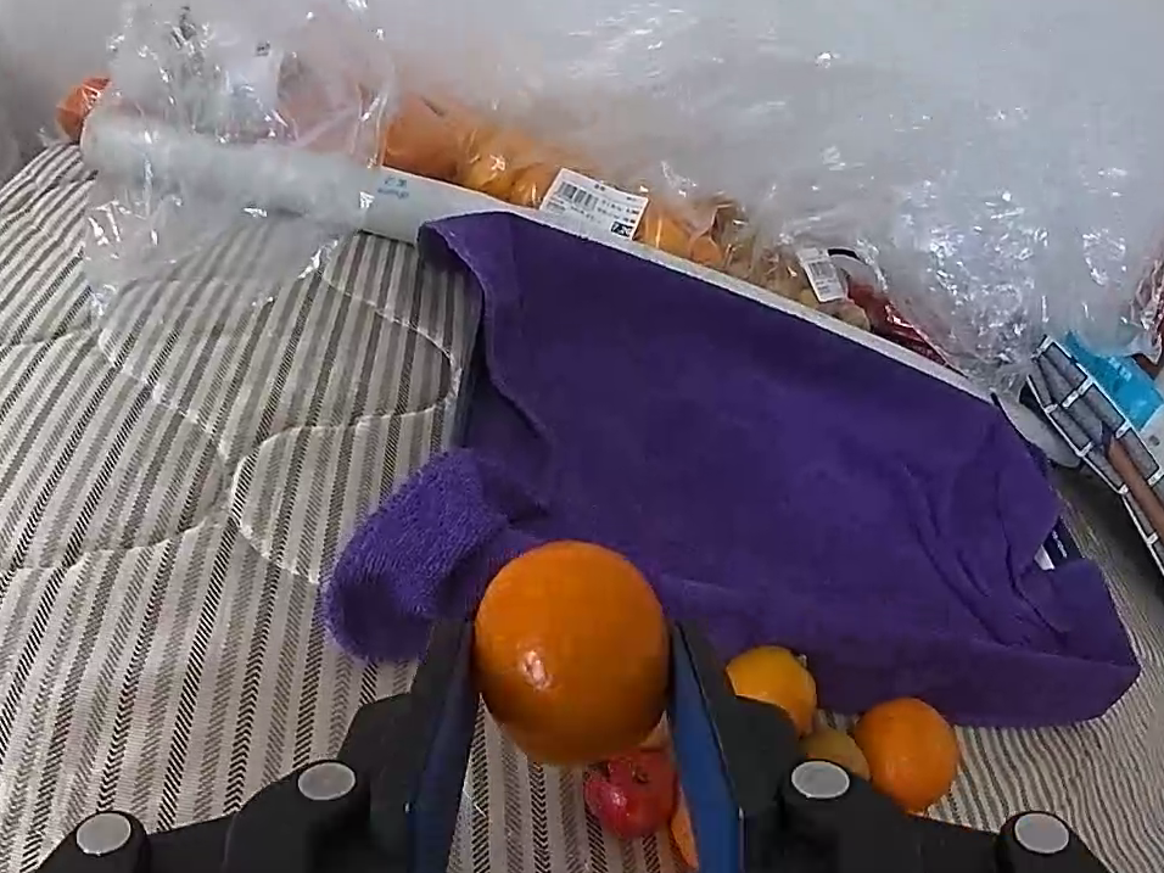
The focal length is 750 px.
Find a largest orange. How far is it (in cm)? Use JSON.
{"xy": [571, 633], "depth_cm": 10.5}
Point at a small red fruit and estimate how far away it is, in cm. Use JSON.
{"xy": [632, 793], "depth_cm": 17.7}
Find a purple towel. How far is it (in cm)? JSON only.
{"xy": [801, 490], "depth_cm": 32.4}
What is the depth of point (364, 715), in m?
0.090
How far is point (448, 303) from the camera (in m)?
0.343
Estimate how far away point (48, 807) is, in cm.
12.9
